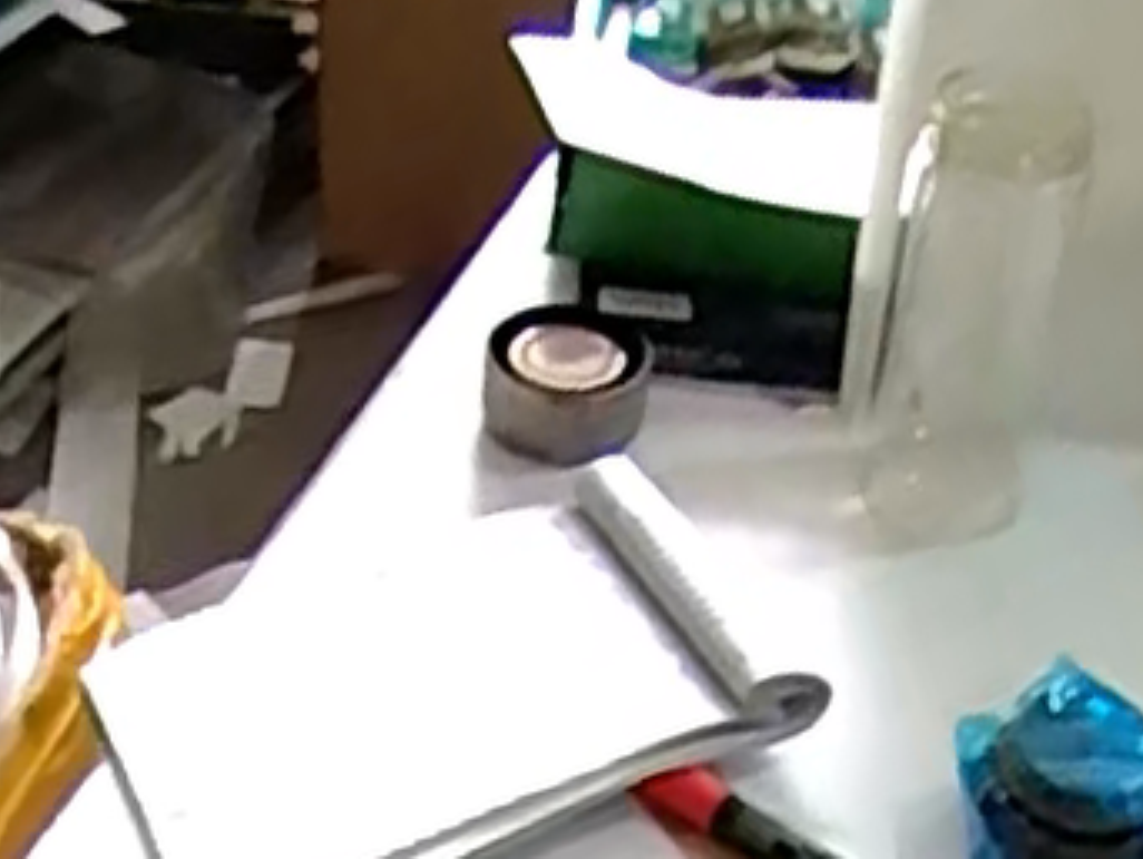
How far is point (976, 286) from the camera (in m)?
0.739
